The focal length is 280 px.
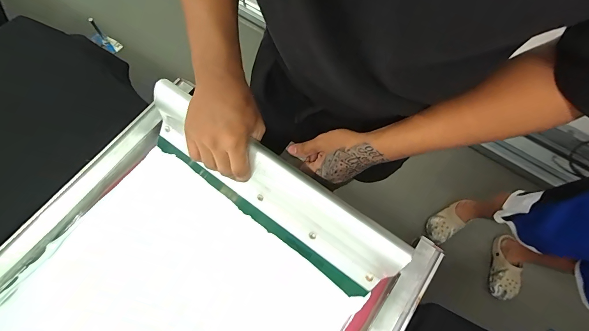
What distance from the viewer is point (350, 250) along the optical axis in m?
0.375

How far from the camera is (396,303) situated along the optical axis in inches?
15.12

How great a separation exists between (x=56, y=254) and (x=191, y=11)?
413mm

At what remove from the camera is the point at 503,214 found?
876mm

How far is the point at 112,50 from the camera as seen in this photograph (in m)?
0.617

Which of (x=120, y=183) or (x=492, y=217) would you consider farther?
(x=492, y=217)

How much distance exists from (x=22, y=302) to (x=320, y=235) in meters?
0.453

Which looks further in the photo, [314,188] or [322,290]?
[322,290]

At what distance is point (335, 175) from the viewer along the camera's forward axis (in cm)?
41.4

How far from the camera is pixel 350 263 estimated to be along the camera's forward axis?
388mm

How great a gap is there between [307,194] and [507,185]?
1.210m

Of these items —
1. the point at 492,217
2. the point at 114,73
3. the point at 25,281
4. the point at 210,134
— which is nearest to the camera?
the point at 210,134

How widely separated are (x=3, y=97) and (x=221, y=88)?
409mm

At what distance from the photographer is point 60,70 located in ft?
1.692

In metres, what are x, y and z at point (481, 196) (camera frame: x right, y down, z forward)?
(0.805, 0.132, 1.218)

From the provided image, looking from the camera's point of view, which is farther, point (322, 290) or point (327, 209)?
point (322, 290)

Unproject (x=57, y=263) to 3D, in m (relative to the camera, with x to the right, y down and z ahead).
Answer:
(-0.364, 0.151, 0.435)

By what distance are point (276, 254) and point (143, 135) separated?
0.301 m

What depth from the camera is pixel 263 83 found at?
18.98 inches

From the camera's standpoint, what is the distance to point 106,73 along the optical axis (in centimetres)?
58.6

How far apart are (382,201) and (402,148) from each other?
1057 mm

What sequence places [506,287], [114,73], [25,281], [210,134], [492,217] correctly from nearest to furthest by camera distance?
[210,134]
[25,281]
[114,73]
[492,217]
[506,287]

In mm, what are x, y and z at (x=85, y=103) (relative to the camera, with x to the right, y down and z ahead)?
(-430, -128, 582)
